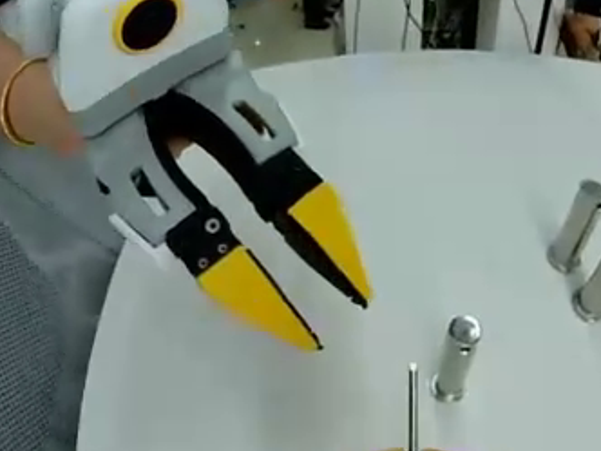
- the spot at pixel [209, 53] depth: 0.154 meters
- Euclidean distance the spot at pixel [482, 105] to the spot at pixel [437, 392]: 0.319 meters
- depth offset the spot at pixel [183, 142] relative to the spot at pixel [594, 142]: -0.122 meters
